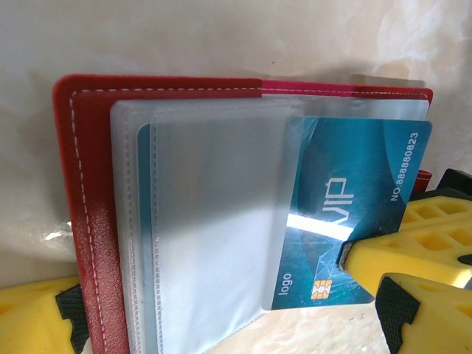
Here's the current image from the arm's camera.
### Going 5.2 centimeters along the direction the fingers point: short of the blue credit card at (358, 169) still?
No.

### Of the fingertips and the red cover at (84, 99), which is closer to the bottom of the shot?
The fingertips.

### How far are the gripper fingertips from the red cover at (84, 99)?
6.9 centimeters.

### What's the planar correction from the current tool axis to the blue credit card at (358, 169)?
Right 4.4 centimeters; up 3.0 centimeters.

